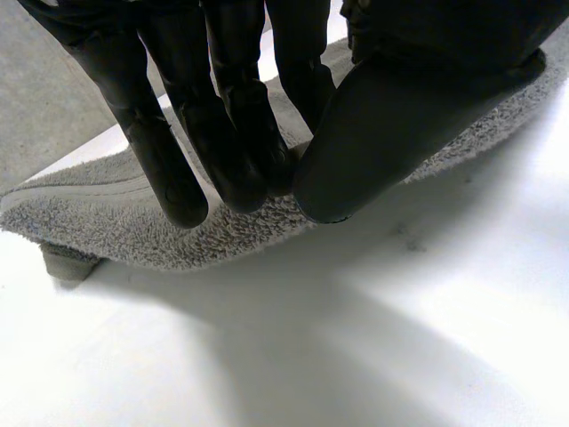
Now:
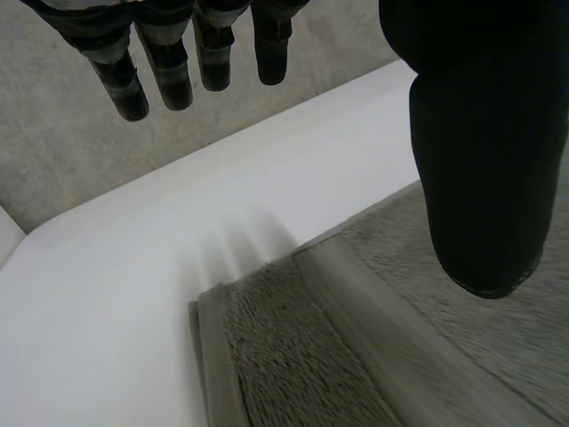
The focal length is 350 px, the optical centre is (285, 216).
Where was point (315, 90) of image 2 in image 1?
[108, 121]
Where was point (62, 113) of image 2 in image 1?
out of view
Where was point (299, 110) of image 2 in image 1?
[93, 144]
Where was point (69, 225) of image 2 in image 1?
out of view
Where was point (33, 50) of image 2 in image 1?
out of view
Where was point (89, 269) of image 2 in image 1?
out of view
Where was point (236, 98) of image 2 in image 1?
[22, 143]
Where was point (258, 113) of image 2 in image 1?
[52, 153]
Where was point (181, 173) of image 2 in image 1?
out of view
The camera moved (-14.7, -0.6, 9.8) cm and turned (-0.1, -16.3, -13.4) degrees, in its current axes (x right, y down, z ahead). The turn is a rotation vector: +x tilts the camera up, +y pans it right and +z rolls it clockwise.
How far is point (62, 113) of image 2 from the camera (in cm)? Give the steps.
In image 1: out of view, so can't triangulate
Estimated depth ≈ 53.2 cm
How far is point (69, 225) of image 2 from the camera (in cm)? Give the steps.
In image 1: out of view, so can't triangulate
Estimated depth ≈ 52.0 cm
